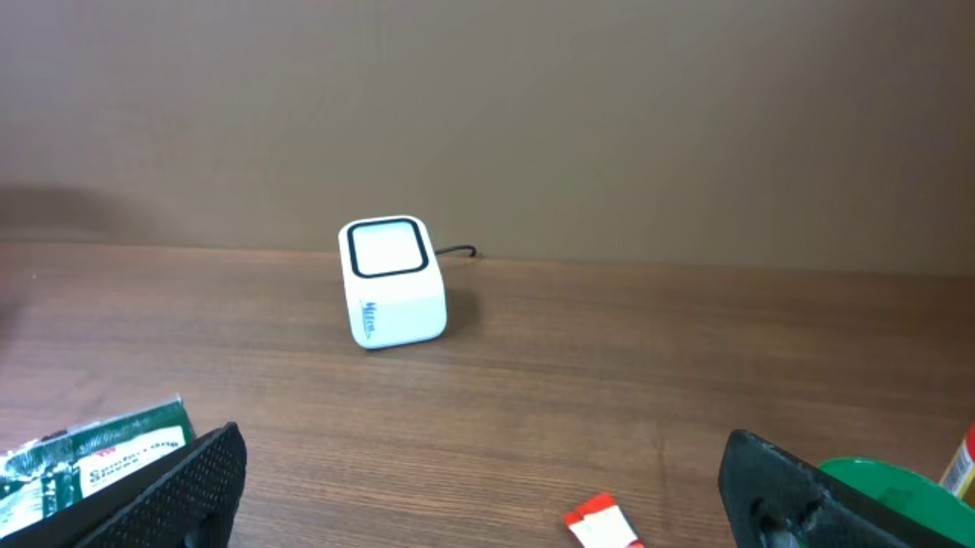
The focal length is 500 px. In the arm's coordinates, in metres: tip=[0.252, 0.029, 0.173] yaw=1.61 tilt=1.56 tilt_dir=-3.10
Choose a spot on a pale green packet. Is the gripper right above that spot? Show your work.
Pale green packet: at (69, 465)
Where the gripper would land: below the image
Offset right in the image ≈ -0.276 m
Offset up in the image ≈ 0.163 m
Image right, in the arm's axes = (cos(yaw), sin(yaw)) = (cos(1.61), sin(1.61)) = (-0.039, 0.999)
Image up, in the arm's axes = (-sin(yaw), cos(yaw)) = (-0.999, -0.039)
Move = offset right × image right + offset up × image up = -0.276 × (-0.039, 0.999) + 0.163 × (-0.999, -0.039) = (-0.152, -0.282) m
Target = tip + move = (0.252, 0.029) + (-0.152, -0.282) = (0.100, -0.253) m
Distance to move = √((-0.152)² + (-0.282)²) = 0.320 m
Lined up (within 0.02 m)? 0.320 ≥ 0.02, so no
